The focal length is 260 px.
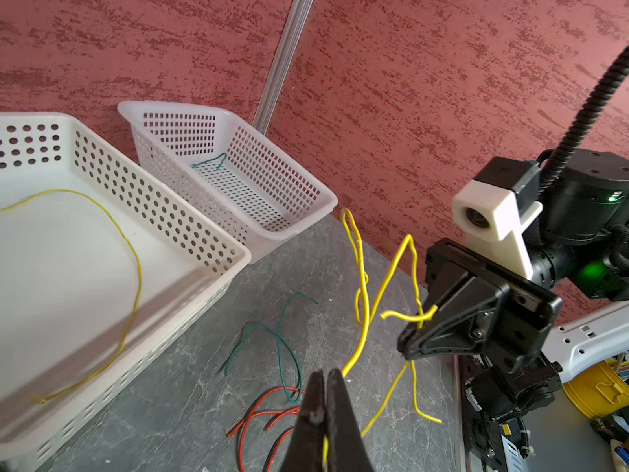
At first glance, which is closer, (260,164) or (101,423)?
(101,423)

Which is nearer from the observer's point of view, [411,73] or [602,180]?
[602,180]

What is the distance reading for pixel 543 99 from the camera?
0.533 m

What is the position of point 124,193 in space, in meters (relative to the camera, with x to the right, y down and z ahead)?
(-0.280, -0.059, 0.404)

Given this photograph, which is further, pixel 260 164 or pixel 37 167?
pixel 260 164

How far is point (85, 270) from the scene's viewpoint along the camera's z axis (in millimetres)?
330

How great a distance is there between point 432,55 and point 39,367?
791mm

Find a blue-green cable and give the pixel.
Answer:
(225,157)

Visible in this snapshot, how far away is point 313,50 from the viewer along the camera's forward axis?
2.271 feet

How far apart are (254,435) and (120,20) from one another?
53.7 cm

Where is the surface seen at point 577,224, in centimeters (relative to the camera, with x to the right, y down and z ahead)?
(21.9, -0.9, 21.1)

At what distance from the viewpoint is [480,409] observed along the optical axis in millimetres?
448

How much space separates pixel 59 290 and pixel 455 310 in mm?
401

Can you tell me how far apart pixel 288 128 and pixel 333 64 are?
20.5cm

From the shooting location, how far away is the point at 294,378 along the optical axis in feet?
1.170

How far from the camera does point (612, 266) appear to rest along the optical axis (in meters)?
0.228

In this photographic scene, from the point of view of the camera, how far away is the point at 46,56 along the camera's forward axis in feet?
1.132

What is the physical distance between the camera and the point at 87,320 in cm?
29.5
